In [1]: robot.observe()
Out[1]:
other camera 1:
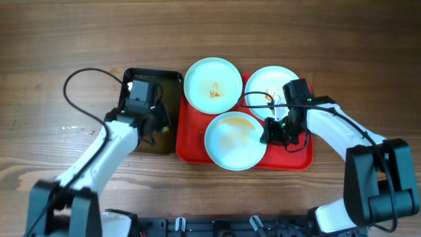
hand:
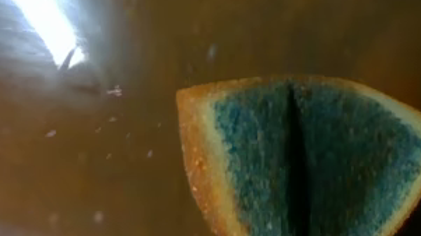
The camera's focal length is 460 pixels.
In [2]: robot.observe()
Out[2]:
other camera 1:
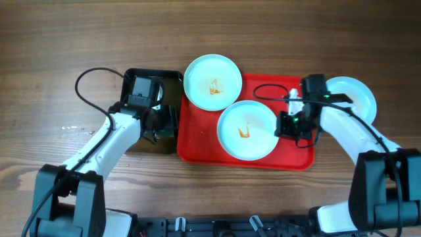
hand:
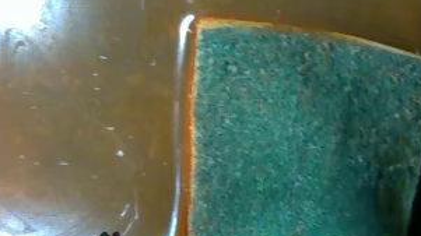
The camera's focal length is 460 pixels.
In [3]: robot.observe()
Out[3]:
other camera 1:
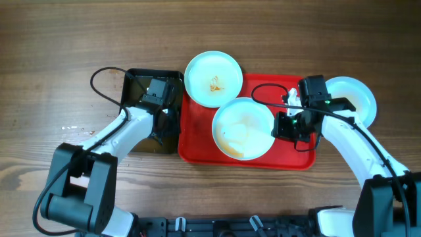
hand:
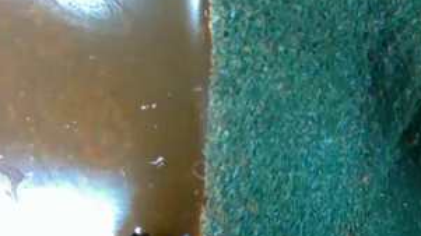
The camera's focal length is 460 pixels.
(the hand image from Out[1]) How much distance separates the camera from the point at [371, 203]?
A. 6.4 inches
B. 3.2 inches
B. 3.2 inches

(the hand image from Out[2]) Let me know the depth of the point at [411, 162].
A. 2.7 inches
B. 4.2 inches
B. 4.2 inches

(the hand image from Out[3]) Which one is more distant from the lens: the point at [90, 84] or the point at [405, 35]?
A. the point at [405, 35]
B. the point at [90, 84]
B. the point at [90, 84]

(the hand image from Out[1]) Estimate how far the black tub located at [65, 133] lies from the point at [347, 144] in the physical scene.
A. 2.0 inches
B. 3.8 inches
B. 3.8 inches

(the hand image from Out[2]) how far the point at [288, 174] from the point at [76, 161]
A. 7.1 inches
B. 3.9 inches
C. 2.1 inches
C. 2.1 inches

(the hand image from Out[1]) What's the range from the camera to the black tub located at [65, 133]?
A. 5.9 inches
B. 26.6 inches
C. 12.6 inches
A. 5.9 inches

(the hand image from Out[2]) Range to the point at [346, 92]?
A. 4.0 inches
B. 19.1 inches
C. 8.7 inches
A. 4.0 inches

